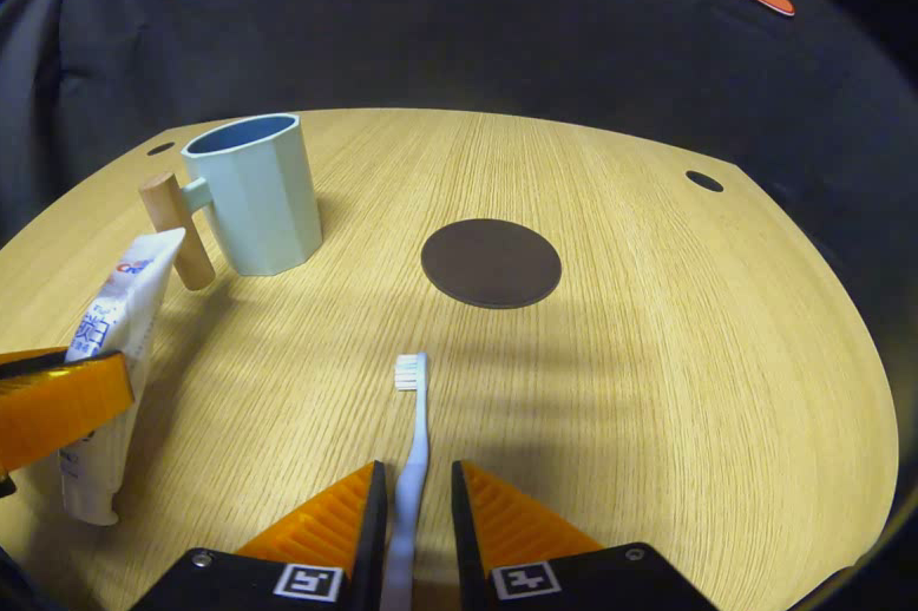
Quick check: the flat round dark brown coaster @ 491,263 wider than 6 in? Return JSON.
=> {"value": false}
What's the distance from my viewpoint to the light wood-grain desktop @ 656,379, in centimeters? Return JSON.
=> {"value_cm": 16.1}
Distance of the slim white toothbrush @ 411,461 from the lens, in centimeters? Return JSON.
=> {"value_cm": 13.7}
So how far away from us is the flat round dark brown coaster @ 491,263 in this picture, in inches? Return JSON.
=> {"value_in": 8.7}
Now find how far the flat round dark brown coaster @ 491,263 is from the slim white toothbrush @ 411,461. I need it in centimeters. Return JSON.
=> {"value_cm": 13.7}
